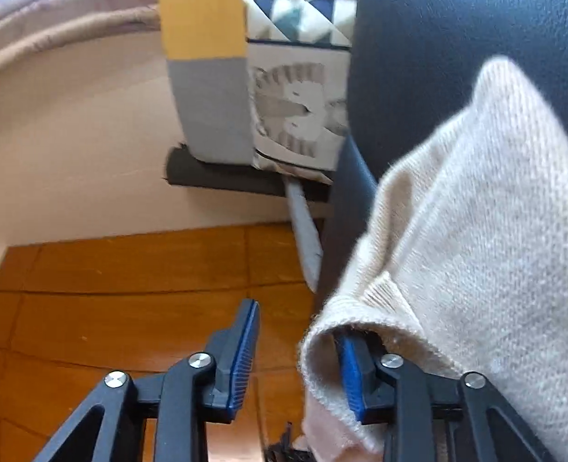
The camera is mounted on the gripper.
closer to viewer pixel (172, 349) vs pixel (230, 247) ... pixel (172, 349)
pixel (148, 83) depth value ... 88.4 centimeters
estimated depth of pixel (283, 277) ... 124.9 centimeters
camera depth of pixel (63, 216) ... 122.4 centimeters
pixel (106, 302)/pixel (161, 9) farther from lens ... pixel (106, 302)
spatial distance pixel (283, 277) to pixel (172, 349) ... 57.0 centimeters
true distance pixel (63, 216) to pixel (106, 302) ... 55.8 centimeters
